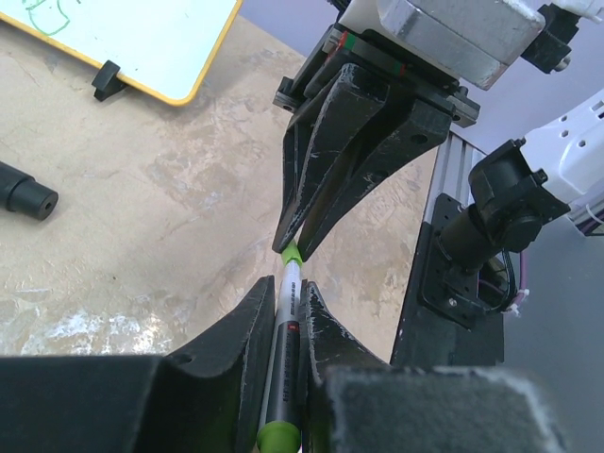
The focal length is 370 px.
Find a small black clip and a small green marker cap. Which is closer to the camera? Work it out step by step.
Small black clip: pixel (106, 82), depth: about 36.4 cm
Small green marker cap: pixel (277, 436), depth: about 8.2 cm
Comparison: 8.2 < 36.4
Closer to the camera: small green marker cap
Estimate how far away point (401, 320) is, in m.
0.377
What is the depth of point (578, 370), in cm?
42.9
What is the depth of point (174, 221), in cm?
33.6
